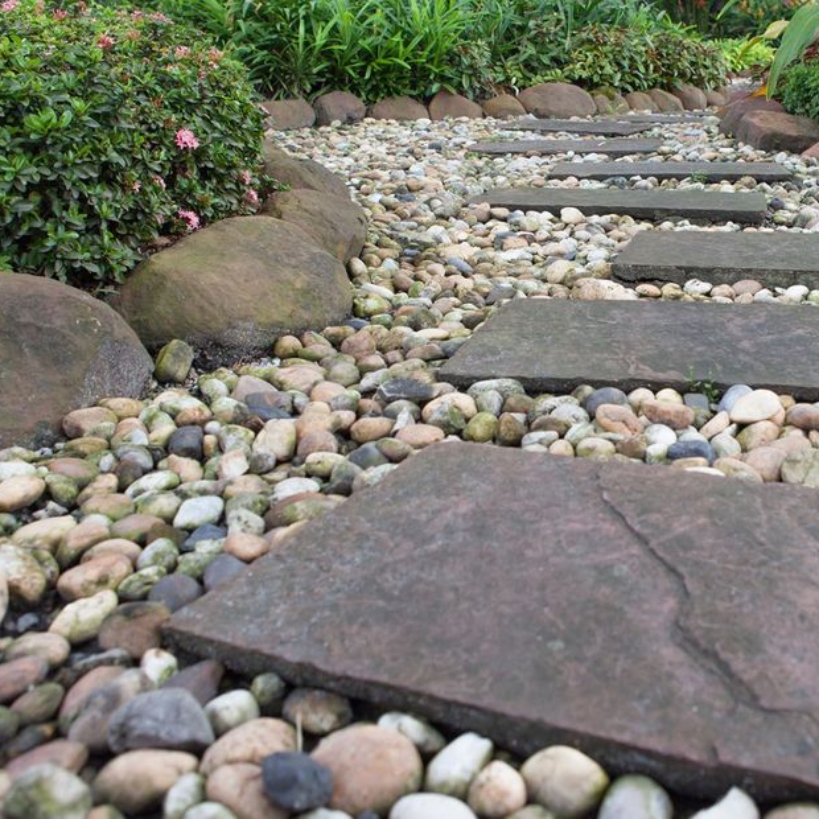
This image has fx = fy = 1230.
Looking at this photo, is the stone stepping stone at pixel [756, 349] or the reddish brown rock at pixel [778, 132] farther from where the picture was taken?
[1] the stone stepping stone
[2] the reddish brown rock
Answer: 2
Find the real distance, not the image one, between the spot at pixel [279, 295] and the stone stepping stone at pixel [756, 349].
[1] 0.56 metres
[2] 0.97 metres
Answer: 1
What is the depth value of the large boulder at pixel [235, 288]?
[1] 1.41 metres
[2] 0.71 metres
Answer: 1
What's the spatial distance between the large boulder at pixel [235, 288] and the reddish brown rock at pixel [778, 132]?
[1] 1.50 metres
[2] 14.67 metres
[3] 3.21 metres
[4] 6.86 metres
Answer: 1
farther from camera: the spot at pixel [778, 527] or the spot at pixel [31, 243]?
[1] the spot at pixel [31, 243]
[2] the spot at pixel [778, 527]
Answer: 1
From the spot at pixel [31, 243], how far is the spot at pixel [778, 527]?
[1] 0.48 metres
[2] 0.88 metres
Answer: 2
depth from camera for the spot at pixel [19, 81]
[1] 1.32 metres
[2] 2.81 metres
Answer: 1
